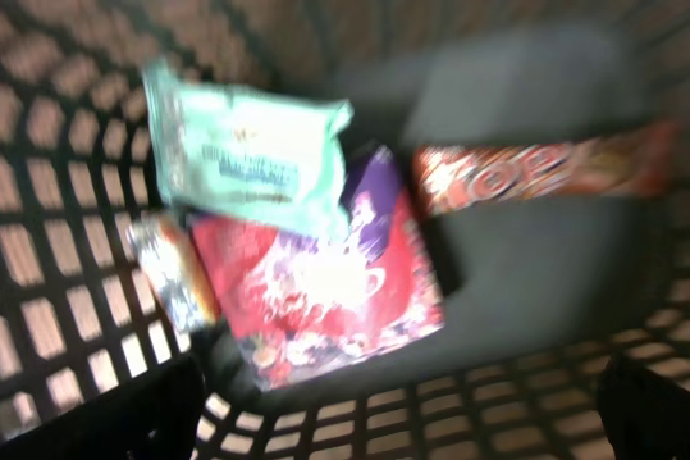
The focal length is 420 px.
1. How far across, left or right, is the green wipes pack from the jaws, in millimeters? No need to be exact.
85 mm to the left
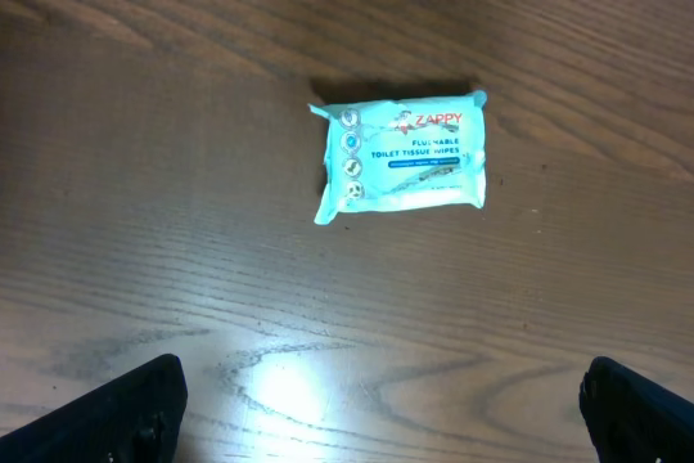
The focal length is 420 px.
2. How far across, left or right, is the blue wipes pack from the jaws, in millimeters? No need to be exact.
17 mm to the right
